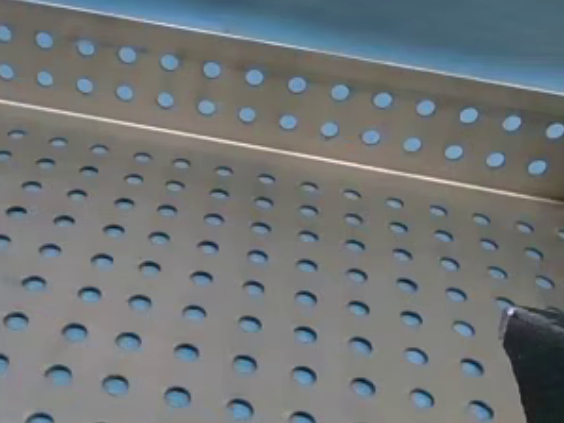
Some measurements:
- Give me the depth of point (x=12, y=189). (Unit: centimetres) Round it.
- 24 cm
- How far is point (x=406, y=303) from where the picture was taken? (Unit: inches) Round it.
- 9 in
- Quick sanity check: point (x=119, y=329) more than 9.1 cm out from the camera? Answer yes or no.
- Yes
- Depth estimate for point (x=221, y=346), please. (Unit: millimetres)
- 211 mm
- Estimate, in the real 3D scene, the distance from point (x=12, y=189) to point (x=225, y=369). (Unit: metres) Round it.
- 0.10 m
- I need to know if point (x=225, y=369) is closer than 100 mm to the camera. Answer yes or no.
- No
